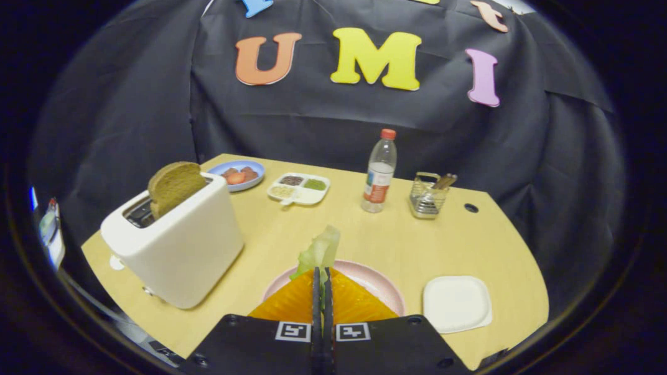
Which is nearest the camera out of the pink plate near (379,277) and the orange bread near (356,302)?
The orange bread.

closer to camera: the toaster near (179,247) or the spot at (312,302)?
The spot at (312,302).

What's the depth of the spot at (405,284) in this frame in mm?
303 mm.

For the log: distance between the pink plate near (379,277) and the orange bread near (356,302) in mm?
226 mm.

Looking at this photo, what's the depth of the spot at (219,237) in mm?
270 mm.

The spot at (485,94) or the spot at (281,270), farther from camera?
The spot at (485,94).

